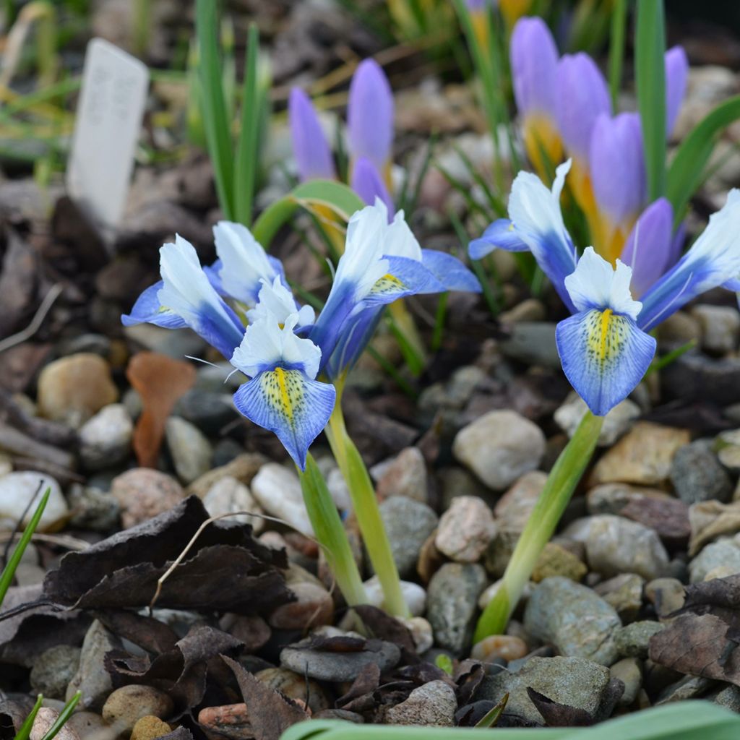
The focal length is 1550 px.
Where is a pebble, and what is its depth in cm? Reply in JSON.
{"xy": [551, 684], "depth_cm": 32.0}
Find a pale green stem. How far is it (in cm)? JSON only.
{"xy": [366, 510], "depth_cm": 34.1}
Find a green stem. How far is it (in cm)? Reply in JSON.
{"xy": [541, 525], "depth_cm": 34.2}
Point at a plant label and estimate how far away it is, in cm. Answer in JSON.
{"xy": [105, 133], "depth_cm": 48.4}
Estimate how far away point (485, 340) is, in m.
0.445
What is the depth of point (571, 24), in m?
0.594
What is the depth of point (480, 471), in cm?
40.4
